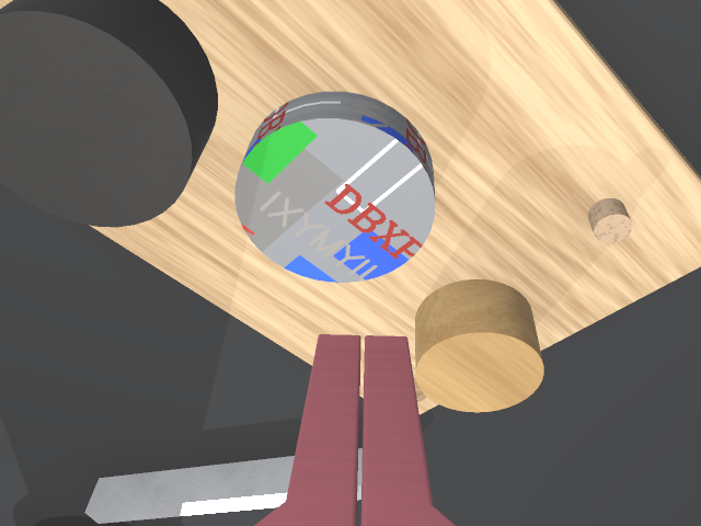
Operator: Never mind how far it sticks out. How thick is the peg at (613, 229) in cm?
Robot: 0.9
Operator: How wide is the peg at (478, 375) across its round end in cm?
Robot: 3.4
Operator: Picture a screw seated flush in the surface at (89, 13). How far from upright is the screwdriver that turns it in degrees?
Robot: 90
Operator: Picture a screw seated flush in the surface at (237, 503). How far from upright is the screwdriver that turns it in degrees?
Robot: 1
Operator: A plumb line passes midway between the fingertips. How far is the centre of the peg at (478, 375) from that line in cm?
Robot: 5.2
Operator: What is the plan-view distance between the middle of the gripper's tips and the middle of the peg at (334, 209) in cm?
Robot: 1.0
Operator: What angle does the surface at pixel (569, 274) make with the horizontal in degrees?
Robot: 0
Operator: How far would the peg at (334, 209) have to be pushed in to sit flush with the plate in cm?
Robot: 1.2
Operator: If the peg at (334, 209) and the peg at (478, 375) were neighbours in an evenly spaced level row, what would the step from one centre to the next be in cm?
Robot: 6.1
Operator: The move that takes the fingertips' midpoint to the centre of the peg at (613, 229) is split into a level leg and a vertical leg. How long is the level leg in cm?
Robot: 5.6
